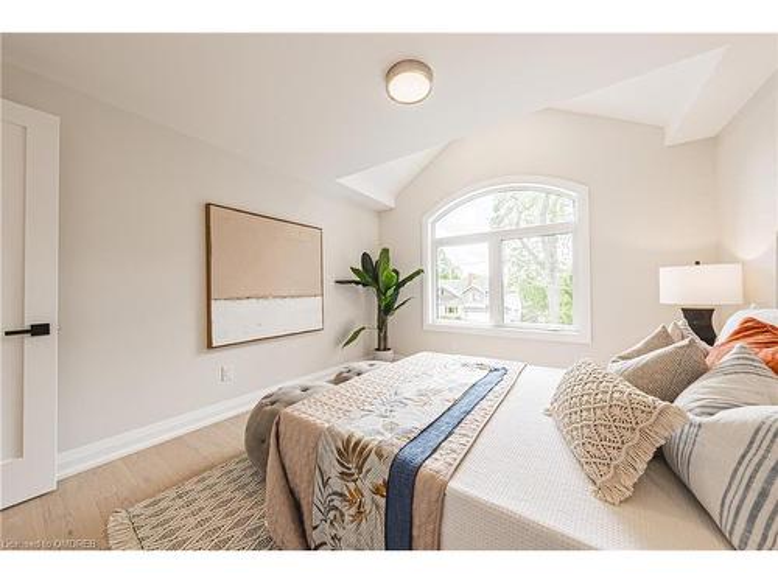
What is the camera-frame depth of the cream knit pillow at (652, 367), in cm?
101.3
